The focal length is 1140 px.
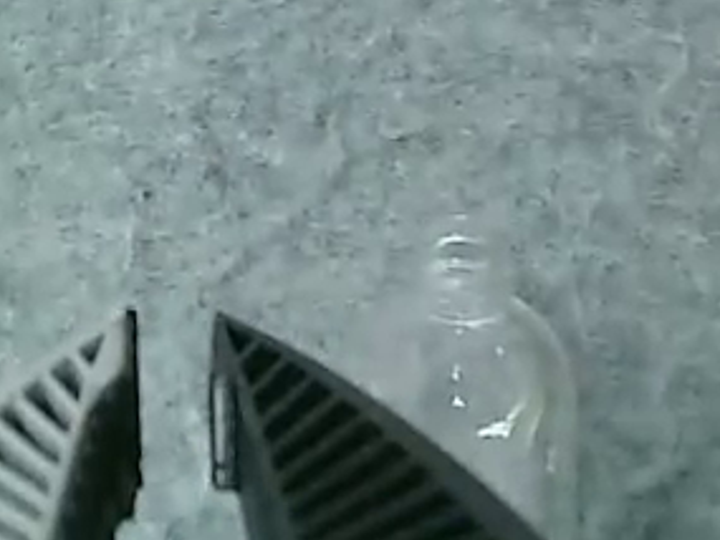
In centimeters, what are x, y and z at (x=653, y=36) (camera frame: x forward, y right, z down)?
(32.7, 8.3, -6.7)

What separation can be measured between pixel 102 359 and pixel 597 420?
0.538 feet

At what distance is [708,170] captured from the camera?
29.9 centimetres

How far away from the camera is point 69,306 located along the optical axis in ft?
0.94

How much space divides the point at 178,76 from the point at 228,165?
0.04 meters

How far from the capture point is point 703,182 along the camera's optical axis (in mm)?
297

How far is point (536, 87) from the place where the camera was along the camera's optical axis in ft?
1.05

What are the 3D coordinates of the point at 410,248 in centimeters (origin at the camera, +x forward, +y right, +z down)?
(29.4, 1.3, -0.6)

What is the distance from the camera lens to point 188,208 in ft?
1.00

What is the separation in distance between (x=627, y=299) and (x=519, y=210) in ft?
0.12

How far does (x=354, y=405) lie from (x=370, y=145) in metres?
0.20

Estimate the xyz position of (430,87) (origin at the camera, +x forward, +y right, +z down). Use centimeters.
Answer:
(32.1, 2.0, -5.2)

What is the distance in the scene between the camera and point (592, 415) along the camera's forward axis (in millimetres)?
262

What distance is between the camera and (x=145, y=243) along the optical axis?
298 mm

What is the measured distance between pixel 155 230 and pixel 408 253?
67 millimetres

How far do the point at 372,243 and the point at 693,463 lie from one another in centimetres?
9.1

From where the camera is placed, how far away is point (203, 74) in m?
0.33

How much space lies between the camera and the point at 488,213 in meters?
0.30
